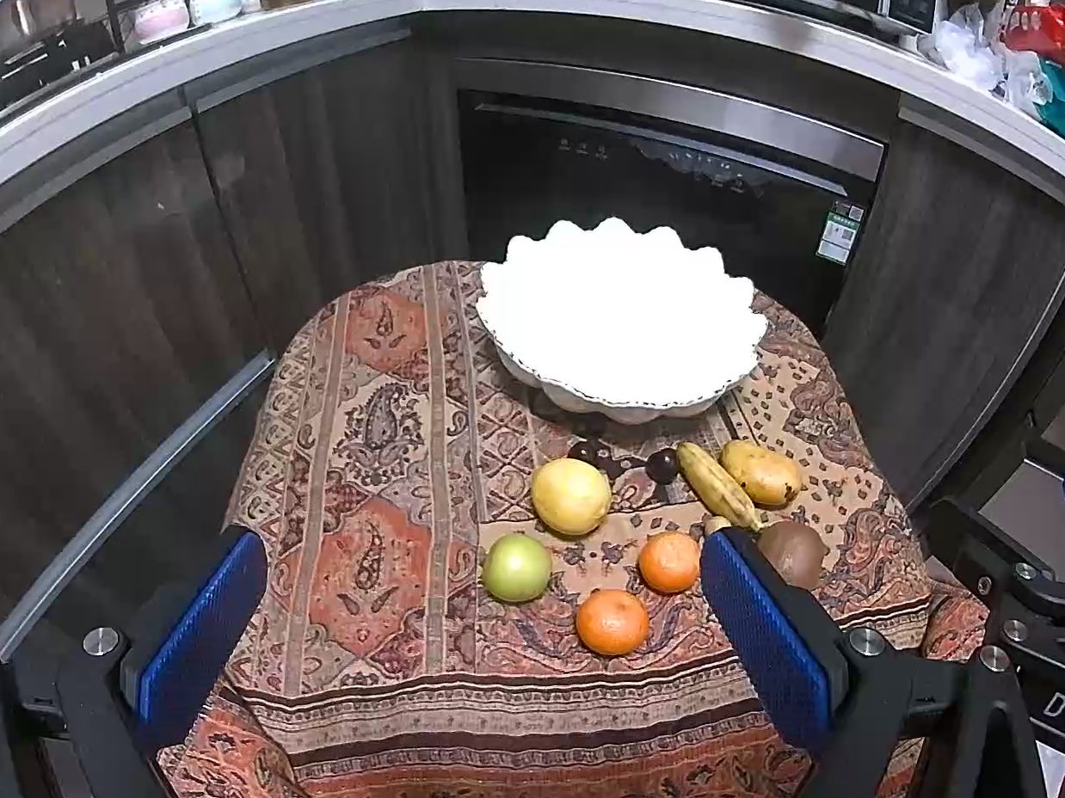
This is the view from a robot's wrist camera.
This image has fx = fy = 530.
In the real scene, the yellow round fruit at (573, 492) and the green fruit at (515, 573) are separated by 7 centimetres, point to point.
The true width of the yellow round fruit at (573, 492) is 6 centimetres.
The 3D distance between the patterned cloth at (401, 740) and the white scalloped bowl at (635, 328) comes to 45 centimetres.
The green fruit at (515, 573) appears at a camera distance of 34 centimetres.
